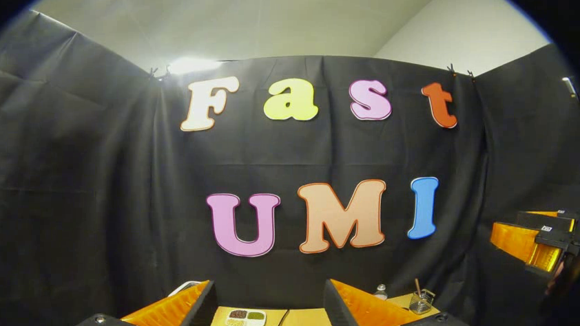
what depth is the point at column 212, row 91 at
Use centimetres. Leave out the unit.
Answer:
91.1
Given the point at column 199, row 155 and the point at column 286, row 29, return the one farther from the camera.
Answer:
point at column 286, row 29
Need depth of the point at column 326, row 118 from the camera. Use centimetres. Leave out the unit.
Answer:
84.9
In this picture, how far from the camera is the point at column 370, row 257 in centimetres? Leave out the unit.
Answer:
76.9
